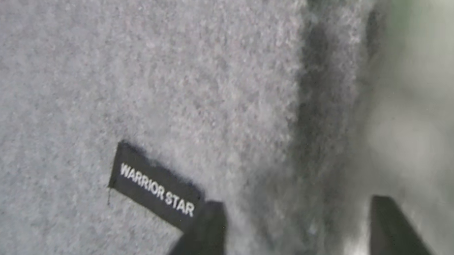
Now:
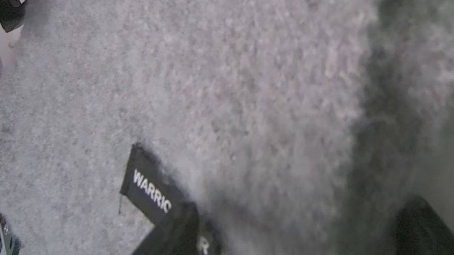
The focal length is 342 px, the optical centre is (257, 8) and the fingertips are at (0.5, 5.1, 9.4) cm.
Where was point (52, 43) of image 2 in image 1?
[23, 72]
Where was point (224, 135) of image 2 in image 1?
[204, 108]
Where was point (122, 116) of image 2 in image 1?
[107, 120]
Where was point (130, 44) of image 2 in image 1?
[113, 56]
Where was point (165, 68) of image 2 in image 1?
[149, 69]
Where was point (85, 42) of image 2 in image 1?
[63, 63]
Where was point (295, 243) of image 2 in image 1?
[263, 170]
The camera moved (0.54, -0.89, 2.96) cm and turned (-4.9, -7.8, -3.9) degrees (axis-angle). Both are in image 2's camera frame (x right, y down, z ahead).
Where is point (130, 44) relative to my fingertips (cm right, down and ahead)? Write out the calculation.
Same point in image 1: (113, 56)
Lens distortion: small
Without the rotation = (113, 56) rotated by (4.9, 7.8, 3.9) degrees = (164, 17)
Disparity in x = 164 − 130 = 34 px
Pixels from centre = 164 − 257 = -93 px
Depth = (focal length × move right − pixels from centre × move ahead) / disparity = (342 × 0.54 − (-93) × 2.96) / 34 = (184.68 − (-275.28)) / 34 = 459.96 / 34 = 13.5 cm
Right of the camera = (x − centre x) × depth / focal length = (130 − 257) × 13.5 / 342 = -5.0 cm
Down from the camera = (y − centre y) × depth / focal length = (44 − 8) × 13.5 / 342 = 1.4 cm
Offset = (right, down, depth) − fingertips = (-5.0, 1.4, 13.5) − (0.5, 5.1, 9.4) = (-5.5, -3.7, 4.1) cm
Would the fingertips close on that exact spot? no
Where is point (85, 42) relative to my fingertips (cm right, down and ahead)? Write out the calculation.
Same point in image 1: (63, 63)
Lens distortion: small
Without the rotation = (63, 63) rotated by (4.9, 7.8, 3.9) degrees = (120, 20)
Disparity in x = 120 − 85 = 35 px
Pixels from centre = 120 − 257 = -137 px
Depth = (focal length × move right − pixels from centre × move ahead) / disparity = (342 × 0.54 − (-137) × 2.96) / 35 = (184.68 − (-405.52)) / 35 = 590.2 / 35 = 16.9 cm
Right of the camera = (x − centre x) × depth / focal length = (85 − 257) × 16.9 / 342 = -8.5 cm
Down from the camera = (y − centre y) × depth / focal length = (42 − 8) × 16.9 / 342 = 1.7 cm
Offset = (right, down, depth) − fingertips = (-8.5, 1.7, 16.9) − (0.5, 5.1, 9.4) = (-9.0, -3.4, 7.5) cm
Would the fingertips close on that exact spot? no
